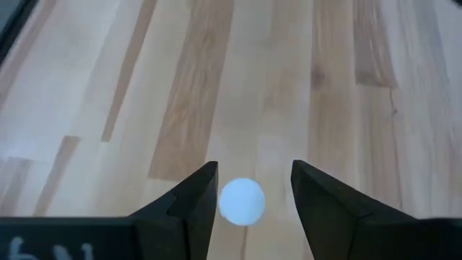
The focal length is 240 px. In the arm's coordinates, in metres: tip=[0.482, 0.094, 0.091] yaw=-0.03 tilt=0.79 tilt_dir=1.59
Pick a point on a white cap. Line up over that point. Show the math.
White cap: at (242, 201)
Going straight down, the gripper lands at: (255, 184)
Error right in the image ≈ -0.008 m
Error up in the image ≈ -0.009 m
Image right, in the arm's axes = (cos(yaw), sin(yaw)) = (cos(-0.03), sin(-0.03)) = (1.000, -0.030)
Image up, in the arm's axes = (-sin(yaw), cos(yaw)) = (0.030, 1.000)
Move = error right × image right + error up × image up = -0.008 × (1.000, -0.030) + (-0.009) × (0.030, 1.000) = (-0.008, -0.009) m
Target = tip + move = (0.482, 0.094) + (-0.008, -0.009) = (0.474, 0.085) m
Distance to move = √((-0.008)² + (-0.009)²) = 0.012 m
Lined up before the move (within 0.02 m)? 0.012 < 0.02, so yes
